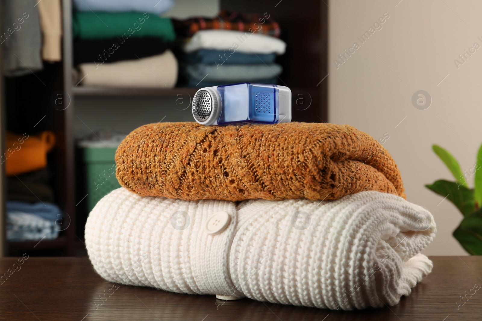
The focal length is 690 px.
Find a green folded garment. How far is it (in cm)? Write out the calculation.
Pixel: (121, 25)
Edge pixels: (73, 23), (173, 28)
Apparent size = sqrt((173 - 73)^2 + (28 - 23)^2) = 100 px
Actual size ≈ 28.0 cm
Distance from the camera = focal length * actual size / apparent size = 690 * 28.0 / 100 = 193.2 cm
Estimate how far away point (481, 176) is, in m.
1.808
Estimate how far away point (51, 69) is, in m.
1.941
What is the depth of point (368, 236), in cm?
111.8
